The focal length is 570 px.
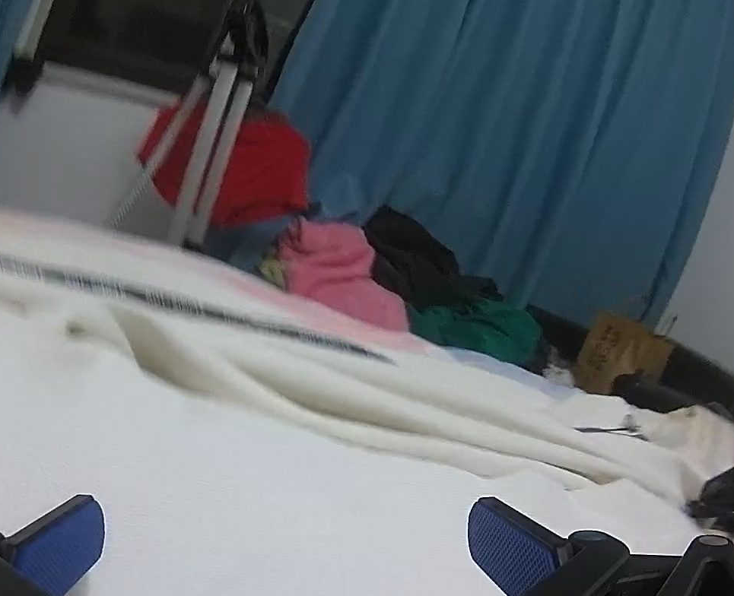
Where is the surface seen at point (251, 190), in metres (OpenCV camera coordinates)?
(-0.264, -0.254, 1.302)

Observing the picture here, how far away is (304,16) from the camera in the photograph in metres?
1.556

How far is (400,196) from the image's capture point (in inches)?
68.45

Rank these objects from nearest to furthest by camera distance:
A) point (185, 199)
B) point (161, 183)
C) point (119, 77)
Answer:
point (185, 199) → point (161, 183) → point (119, 77)

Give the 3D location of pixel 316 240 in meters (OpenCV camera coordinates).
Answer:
(-0.125, -0.146, 1.447)

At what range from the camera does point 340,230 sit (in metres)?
1.520

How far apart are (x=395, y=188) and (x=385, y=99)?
272 millimetres

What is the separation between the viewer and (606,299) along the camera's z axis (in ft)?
6.503

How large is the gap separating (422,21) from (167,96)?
0.793 m

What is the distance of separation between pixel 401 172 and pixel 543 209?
0.511 meters

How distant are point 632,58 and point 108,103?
174.1 centimetres

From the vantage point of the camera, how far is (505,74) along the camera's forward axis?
5.524 ft

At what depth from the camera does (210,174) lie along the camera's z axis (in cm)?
125.9

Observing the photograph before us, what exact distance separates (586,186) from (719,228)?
0.628 m

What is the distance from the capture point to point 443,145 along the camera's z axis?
5.701ft

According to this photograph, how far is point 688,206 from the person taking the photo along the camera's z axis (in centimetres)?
196.4

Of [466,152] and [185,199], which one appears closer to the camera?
[185,199]

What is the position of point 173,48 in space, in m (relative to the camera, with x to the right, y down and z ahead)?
(-0.565, -0.786, 1.569)

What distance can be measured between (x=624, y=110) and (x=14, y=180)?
2.002m

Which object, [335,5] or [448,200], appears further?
[448,200]

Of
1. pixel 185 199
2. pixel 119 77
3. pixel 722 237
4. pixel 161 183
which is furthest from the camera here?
pixel 722 237

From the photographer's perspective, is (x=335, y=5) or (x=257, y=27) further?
(x=335, y=5)

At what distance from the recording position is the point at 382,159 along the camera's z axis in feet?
5.522
